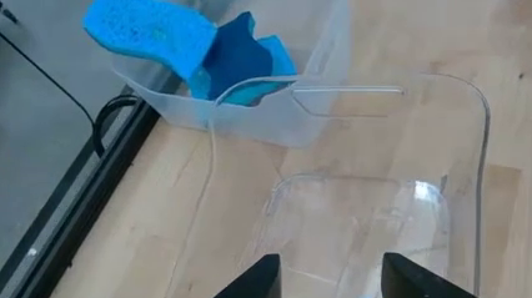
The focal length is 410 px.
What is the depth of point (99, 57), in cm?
200.4
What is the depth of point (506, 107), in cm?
33.1
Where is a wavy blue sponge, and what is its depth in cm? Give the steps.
Location: (144, 28)
Endpoints: (94, 2), (205, 56)
Apparent size = sqrt((205 - 94)^2 + (56 - 2)^2) = 123 px
Actual size ≈ 10.7 cm
Depth = focal length * actual size / apparent size = 410 * 10.7 / 123 = 35.7 cm
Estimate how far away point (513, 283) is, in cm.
26.8
